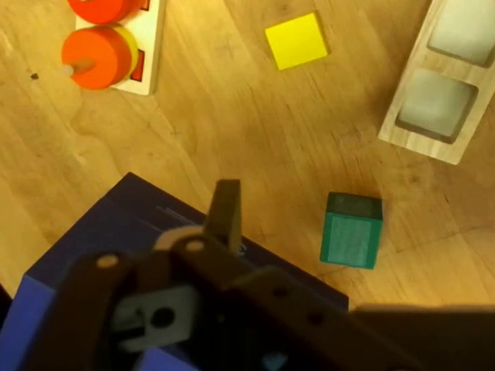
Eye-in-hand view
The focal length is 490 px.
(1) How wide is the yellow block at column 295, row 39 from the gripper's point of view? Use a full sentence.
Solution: The physical width of the yellow block at column 295, row 39 comes out to 3.1 centimetres.
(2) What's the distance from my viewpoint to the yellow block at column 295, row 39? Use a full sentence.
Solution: Measured from the camera, the yellow block at column 295, row 39 is 29.7 centimetres away.
